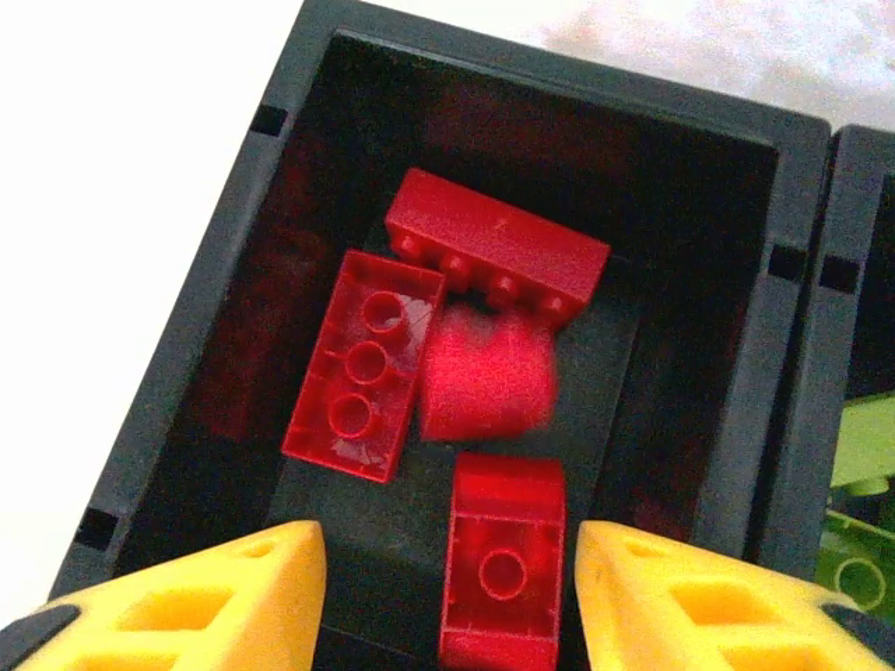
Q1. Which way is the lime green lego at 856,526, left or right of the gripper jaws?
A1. right

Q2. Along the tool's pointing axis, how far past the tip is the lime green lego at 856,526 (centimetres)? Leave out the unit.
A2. 4.4

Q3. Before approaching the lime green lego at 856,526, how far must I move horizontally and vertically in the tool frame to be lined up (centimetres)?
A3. 11.2 to the right and 3.9 down

